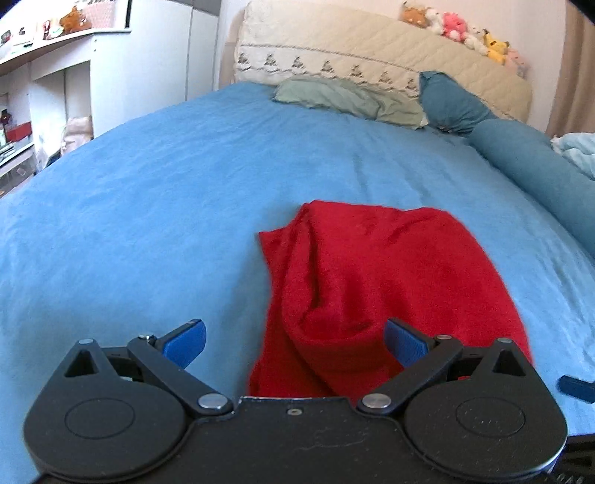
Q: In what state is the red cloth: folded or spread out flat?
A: Folded over
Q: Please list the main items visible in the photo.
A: Red cloth, bed, pillows, headboard, plush toys, white furniture, curtain, gripper
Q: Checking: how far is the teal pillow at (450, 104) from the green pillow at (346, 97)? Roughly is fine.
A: Around 61 cm.
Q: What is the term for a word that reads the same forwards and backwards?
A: A palindrome
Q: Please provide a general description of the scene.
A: The photo shows a bedroom in which a robotic gripper is positioned before a red cloth lying on a bed with a blue cover. Pillows rest near a cream quilted headboard, and a row of plush toys sits along its top. White furniture stands to the left, and a beige curtain hangs to the right.
